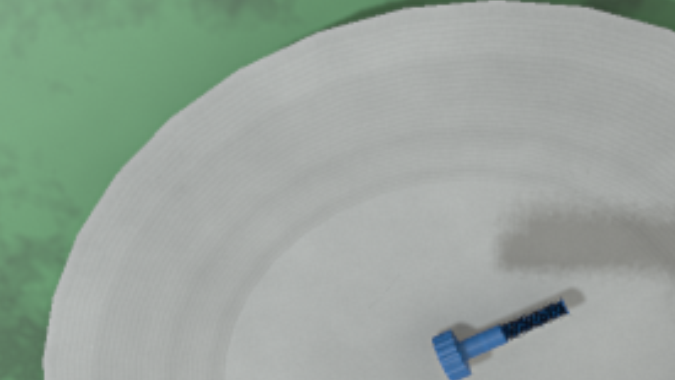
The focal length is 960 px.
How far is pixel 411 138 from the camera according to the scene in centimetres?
25.0

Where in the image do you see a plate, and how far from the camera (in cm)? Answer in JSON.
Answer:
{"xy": [470, 226], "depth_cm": 26.6}

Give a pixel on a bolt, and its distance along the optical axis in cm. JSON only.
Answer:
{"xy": [489, 339], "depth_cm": 27.0}

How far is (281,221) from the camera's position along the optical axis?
0.858ft

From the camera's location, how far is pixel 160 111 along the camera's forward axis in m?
0.26

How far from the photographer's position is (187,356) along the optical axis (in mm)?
276

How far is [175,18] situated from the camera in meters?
0.25
